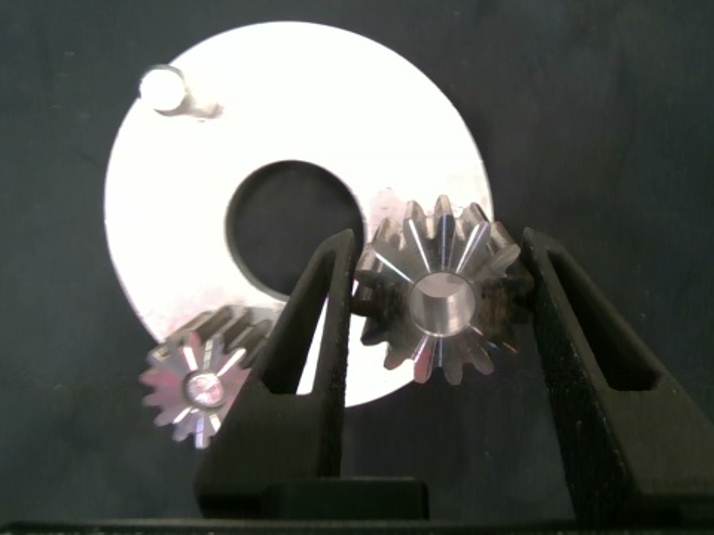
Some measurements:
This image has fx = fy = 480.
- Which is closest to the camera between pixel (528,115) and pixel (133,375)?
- Pixel (528,115).
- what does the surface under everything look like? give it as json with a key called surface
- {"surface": "dark, plain and flat"}
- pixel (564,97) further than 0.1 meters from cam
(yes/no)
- Yes.
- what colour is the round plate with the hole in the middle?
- it's a bright white or silvery colour.
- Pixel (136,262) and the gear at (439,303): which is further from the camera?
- Pixel (136,262).
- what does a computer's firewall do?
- it filters network traffic and blocks connections that aren't allowed.
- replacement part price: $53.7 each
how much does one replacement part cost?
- $53.7 each
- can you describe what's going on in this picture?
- a gripper is holding a metal gear between its two black fingers. below it is a round, shiny plate with a big hole in the middle, a peg near its upper left edge and a smaller gear near its lower left edge. it all sits on a dark surface.
